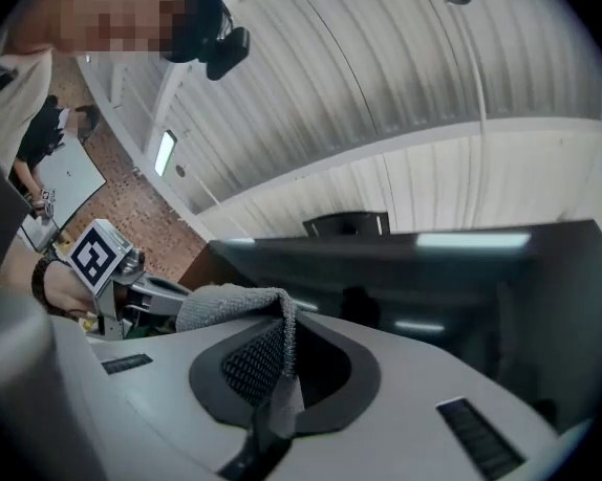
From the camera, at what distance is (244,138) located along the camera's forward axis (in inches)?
59.01

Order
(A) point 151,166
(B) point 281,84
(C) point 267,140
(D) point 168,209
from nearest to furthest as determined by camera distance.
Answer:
(B) point 281,84, (C) point 267,140, (A) point 151,166, (D) point 168,209

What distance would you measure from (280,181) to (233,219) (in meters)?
1.819

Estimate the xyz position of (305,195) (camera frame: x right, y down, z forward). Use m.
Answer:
(0.061, -0.563, 1.918)

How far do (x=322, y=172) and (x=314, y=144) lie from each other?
0.330 meters

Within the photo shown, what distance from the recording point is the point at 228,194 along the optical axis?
242.1 cm

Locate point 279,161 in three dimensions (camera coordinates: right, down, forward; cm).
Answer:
(-23.6, -87.3, 161.7)

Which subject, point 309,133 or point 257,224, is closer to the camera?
point 309,133

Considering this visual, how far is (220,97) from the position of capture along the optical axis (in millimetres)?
1152

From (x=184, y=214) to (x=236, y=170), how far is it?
79.93 inches

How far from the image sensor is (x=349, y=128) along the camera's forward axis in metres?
1.107

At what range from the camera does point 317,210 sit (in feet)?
6.702

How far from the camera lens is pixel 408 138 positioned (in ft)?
2.929

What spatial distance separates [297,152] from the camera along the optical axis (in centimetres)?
145.5

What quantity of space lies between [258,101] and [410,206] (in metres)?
1.861

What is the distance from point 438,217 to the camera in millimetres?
1408

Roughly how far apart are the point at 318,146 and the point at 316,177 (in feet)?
1.240

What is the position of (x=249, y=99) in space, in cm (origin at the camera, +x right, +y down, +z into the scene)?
(-48.4, -133.4, 111.8)

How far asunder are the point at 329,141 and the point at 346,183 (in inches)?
19.17

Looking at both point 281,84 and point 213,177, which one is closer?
point 281,84

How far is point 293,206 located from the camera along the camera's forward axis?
7.069 feet

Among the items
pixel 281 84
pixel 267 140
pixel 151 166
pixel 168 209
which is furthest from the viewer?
pixel 168 209
